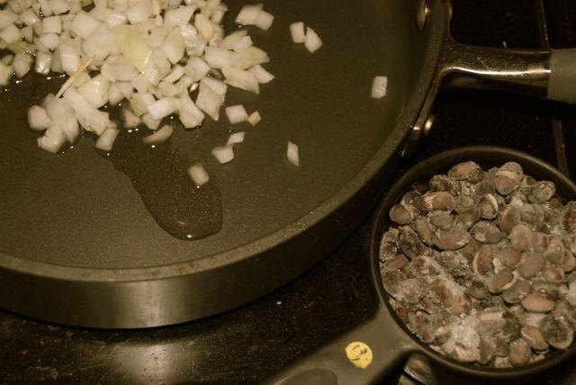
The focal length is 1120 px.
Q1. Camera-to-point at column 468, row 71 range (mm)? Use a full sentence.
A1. The point at column 468, row 71 is at a depth of 462 millimetres.

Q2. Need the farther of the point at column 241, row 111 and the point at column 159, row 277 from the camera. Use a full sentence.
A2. Measured from the camera, the farther of the point at column 241, row 111 and the point at column 159, row 277 is the point at column 241, row 111.

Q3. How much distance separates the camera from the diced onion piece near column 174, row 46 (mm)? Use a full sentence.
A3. The diced onion piece near column 174, row 46 is at a depth of 496 millimetres.

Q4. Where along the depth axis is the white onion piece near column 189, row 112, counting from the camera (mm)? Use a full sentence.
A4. The white onion piece near column 189, row 112 is at a depth of 489 millimetres.

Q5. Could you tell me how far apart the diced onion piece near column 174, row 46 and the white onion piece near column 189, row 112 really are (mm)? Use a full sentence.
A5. The segment joining the diced onion piece near column 174, row 46 and the white onion piece near column 189, row 112 has a length of 32 millimetres.

